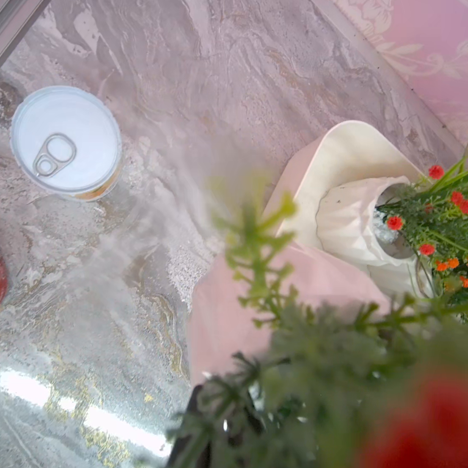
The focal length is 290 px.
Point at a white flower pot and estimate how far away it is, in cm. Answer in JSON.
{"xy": [344, 214], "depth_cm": 30.2}
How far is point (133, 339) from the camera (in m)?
0.287
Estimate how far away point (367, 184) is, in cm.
29.8
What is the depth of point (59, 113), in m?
0.211
